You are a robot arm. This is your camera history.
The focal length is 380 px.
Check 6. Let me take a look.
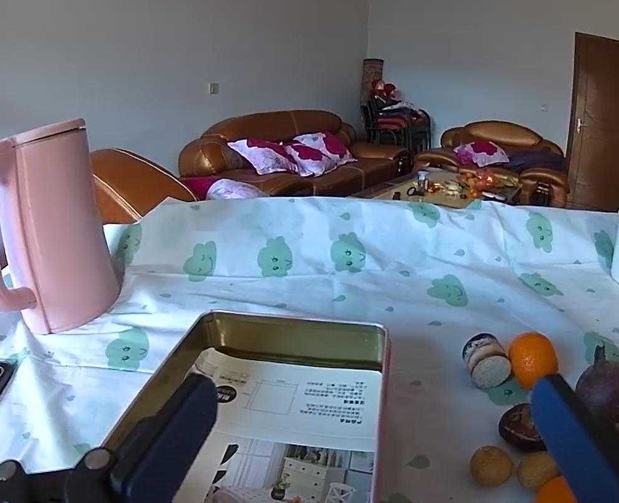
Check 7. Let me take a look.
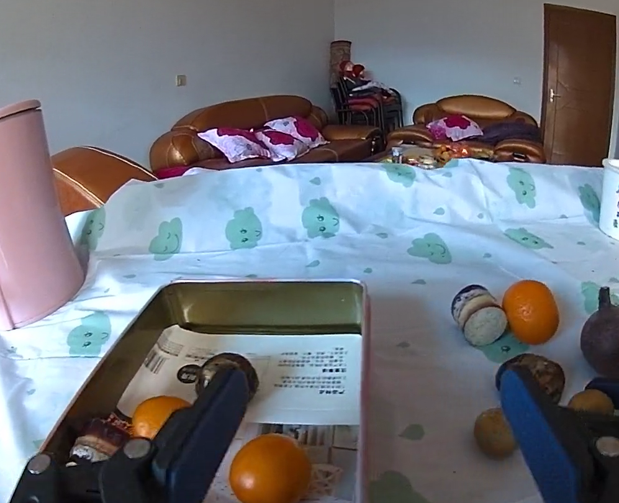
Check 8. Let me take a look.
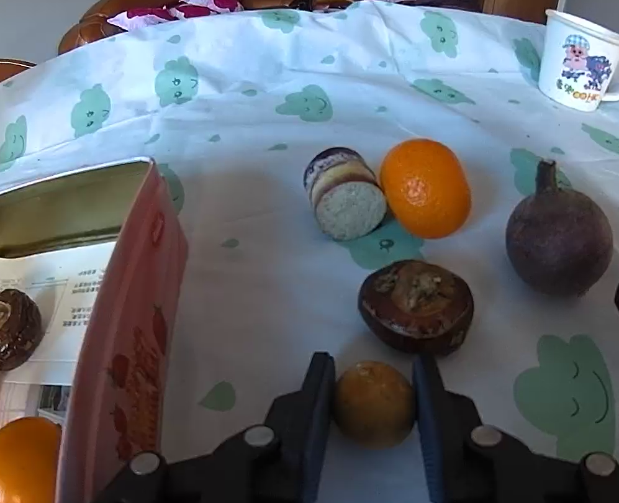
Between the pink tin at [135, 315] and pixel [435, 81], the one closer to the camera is the pink tin at [135, 315].
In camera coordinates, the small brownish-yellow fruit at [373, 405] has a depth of 0.3 feet.
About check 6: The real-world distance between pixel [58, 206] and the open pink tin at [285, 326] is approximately 0.9 feet.
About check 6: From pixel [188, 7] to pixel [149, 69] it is 2.0 feet.
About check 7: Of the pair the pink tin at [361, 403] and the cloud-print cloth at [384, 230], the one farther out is the cloud-print cloth.
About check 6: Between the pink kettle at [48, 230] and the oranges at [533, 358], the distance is 1.5 feet.
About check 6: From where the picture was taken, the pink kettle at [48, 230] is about 1.1 feet away.
